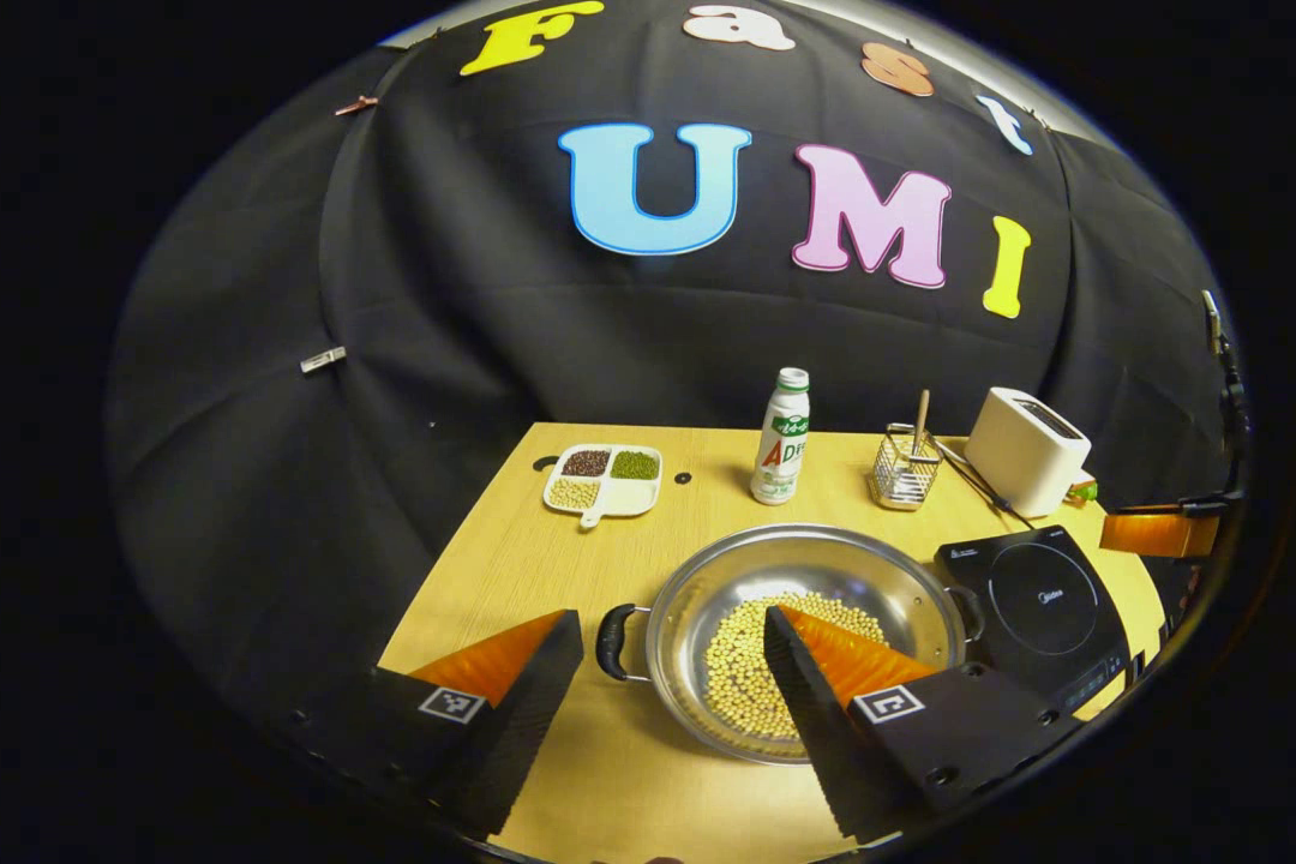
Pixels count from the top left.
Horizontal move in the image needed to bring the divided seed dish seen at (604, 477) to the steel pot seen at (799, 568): right.
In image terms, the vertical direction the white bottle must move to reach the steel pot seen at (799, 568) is down.
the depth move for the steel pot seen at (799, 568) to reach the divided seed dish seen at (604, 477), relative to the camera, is farther
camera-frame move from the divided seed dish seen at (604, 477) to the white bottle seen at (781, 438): 9 inches to the right, 2 inches up and 3 inches back
